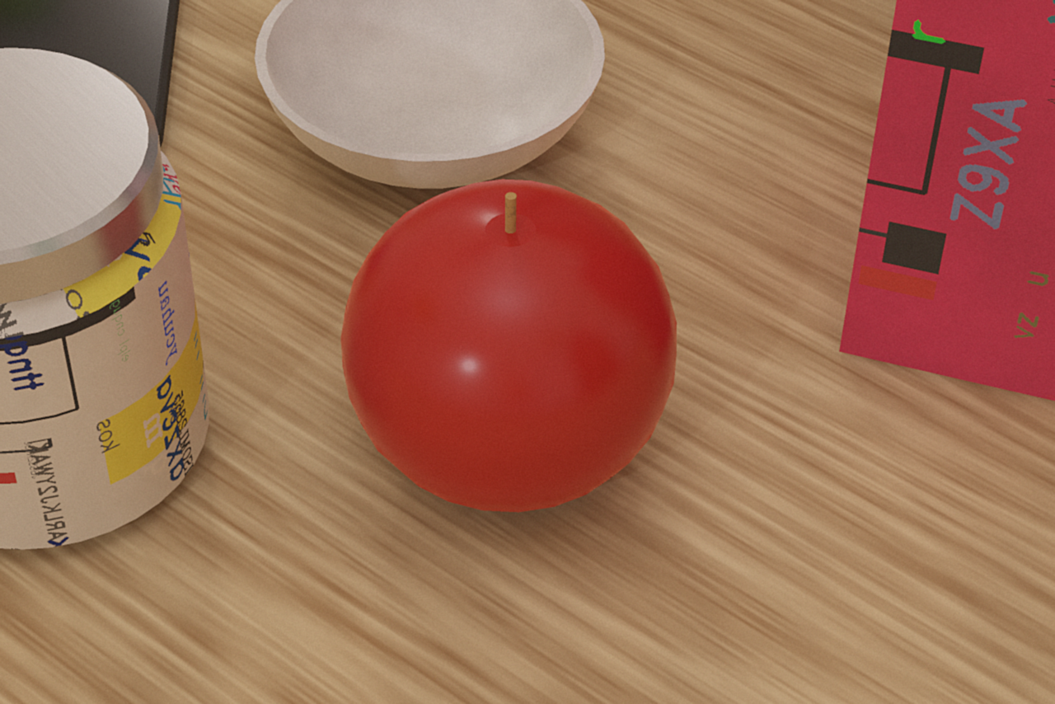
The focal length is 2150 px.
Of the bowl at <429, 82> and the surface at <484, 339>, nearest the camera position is the surface at <484, 339>.
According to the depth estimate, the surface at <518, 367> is 476 millimeters from the camera.
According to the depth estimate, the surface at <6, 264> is 451 millimeters from the camera.
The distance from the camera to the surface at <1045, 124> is 498 millimeters.
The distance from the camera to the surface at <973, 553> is 520 millimeters.
